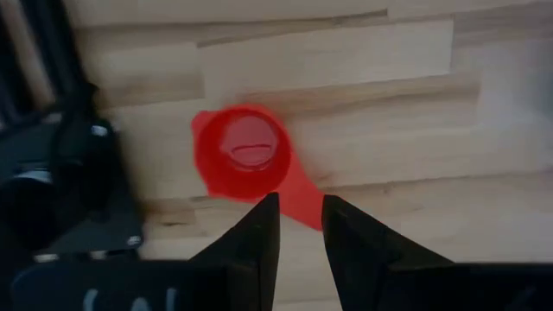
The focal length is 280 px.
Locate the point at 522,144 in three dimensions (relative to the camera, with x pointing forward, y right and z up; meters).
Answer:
(0.247, 0.218, 0.012)

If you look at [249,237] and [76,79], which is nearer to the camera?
[249,237]

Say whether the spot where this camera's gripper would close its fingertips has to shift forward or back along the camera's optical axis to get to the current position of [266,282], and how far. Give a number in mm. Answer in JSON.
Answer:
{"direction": "back", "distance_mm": 35}

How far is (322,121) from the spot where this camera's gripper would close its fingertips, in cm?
15.0

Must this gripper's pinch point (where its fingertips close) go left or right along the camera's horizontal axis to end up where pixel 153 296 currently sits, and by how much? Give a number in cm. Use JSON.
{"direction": "left", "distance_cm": 2.6}

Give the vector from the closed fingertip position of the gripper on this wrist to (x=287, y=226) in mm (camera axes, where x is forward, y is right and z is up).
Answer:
(174, -1, -50)

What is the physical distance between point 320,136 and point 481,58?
14.4 centimetres

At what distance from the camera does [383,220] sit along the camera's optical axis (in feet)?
0.908

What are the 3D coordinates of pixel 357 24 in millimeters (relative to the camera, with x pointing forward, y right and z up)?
(221, 63, 106)

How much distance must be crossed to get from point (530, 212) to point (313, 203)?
22.0cm

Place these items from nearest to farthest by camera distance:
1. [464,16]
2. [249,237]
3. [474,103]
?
[249,237], [464,16], [474,103]

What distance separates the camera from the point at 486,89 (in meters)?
0.233

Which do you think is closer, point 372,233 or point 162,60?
point 372,233

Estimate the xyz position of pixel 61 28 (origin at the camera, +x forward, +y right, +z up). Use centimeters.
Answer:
(22.3, -17.4, 10.4)

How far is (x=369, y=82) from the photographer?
23.5cm

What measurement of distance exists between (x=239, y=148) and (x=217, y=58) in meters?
0.079

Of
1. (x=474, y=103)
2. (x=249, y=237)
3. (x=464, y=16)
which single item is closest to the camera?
(x=249, y=237)

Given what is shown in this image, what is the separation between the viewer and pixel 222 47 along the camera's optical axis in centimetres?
23.1

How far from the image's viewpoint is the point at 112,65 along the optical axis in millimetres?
238

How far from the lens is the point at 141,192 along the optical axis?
277 millimetres

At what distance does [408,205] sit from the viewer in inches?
10.64

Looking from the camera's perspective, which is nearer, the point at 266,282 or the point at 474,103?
the point at 266,282

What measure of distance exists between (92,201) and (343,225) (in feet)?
0.804

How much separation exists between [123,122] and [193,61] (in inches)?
3.44

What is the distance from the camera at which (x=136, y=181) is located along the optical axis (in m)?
0.273

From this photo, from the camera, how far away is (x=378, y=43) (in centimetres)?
22.5

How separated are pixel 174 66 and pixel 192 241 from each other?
175 mm
